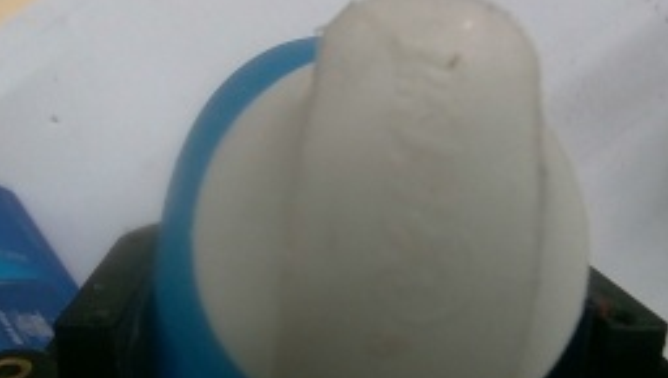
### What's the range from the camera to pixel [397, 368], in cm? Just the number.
6.3

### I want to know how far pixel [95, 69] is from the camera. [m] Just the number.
0.416

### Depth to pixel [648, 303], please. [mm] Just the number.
397

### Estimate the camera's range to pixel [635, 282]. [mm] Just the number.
399

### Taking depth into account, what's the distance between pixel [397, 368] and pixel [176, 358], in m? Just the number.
0.032

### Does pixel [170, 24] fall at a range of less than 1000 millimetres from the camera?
yes

